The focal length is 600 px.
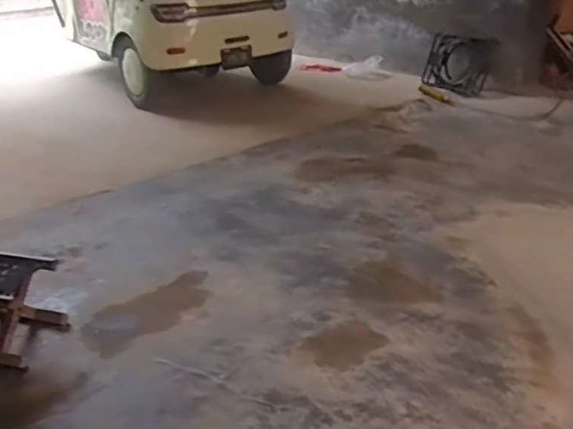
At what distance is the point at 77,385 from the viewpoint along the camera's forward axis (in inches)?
54.96

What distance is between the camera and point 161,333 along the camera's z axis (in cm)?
158.9

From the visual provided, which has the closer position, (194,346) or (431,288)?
(194,346)

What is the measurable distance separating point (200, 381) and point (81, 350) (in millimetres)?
350

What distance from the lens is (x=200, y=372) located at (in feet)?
4.629

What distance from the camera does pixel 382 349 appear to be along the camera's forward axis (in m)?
1.487

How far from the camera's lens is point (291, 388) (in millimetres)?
1361

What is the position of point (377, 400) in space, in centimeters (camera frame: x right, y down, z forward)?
(19.6, 40.3, 131.8)

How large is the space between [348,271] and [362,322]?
24.7 cm

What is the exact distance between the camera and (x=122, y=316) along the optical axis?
1638 millimetres

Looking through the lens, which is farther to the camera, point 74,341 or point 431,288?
point 431,288

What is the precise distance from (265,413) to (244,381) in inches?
4.91

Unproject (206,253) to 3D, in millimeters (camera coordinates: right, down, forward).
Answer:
(-248, 123, 1860)

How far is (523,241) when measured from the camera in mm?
1967

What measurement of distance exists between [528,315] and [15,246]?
1.681 m

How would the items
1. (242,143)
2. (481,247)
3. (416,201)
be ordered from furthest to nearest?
(242,143), (416,201), (481,247)

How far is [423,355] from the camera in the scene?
1.472m

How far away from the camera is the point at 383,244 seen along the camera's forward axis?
1.931 meters

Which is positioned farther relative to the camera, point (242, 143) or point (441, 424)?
point (242, 143)

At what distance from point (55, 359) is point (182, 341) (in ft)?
1.047

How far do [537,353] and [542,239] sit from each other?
1.927ft

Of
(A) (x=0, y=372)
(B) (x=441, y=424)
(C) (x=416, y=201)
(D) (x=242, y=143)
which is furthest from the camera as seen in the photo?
(D) (x=242, y=143)

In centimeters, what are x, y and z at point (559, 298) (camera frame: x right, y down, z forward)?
(75.6, 23.5, 171.9)
